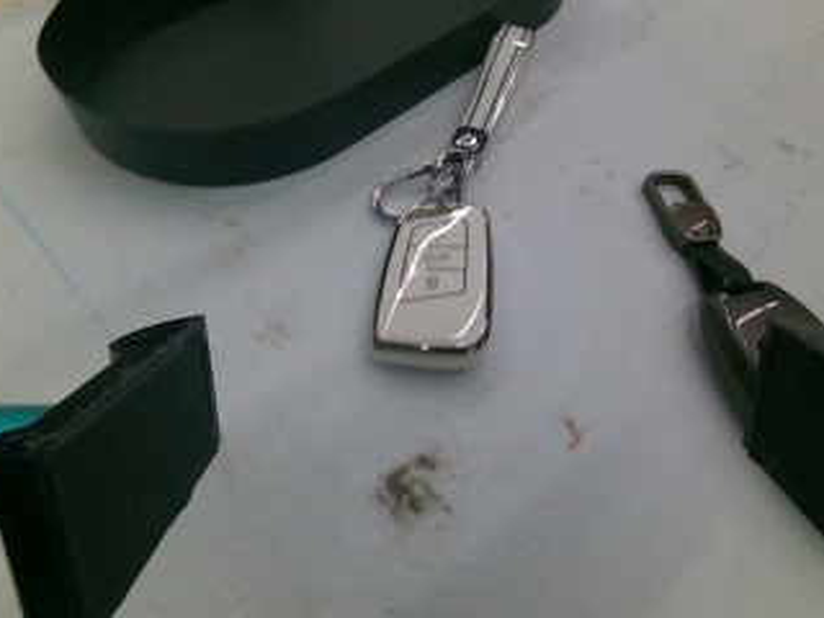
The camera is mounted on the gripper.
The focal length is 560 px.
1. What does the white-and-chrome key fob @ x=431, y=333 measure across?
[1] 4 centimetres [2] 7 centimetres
1
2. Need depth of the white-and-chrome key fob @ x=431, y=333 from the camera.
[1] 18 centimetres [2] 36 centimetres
1
